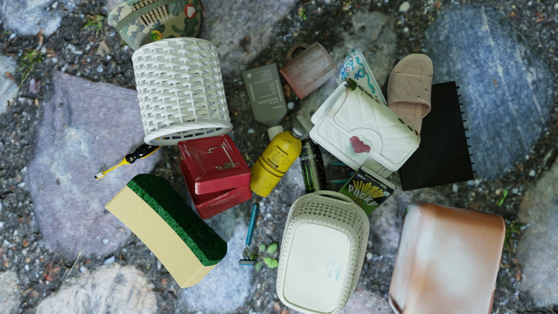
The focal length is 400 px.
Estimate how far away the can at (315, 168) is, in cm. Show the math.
Endpoints: (307, 138), (317, 191)
Real size: about 12.3 cm
Size in pixels = sqrt((317 - 307)^2 + (191 - 138)^2) = 54 px
Depth = focal length * real size / size in pixels = 400 * 12.3 / 54 = 91.1 cm
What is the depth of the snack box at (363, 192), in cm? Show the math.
Endpoints: (353, 174), (385, 200)
Real size: about 9.0 cm
Size in pixels = sqrt((385 - 353)^2 + (200 - 174)^2) = 41 px
Depth = focal length * real size / size in pixels = 400 * 9.0 / 41 = 87.8 cm
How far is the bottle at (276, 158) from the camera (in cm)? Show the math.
Endpoints: (299, 130), (252, 191)
Real size: about 17.3 cm
Size in pixels = sqrt((299 - 252)^2 + (191 - 130)^2) = 77 px
Depth = focal length * real size / size in pixels = 400 * 17.3 / 77 = 89.9 cm
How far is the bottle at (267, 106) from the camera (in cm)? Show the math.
Endpoints: (251, 68), (271, 140)
Real size: about 17.4 cm
Size in pixels = sqrt((271 - 251)^2 + (140 - 68)^2) = 75 px
Depth = focal length * real size / size in pixels = 400 * 17.4 / 75 = 92.8 cm
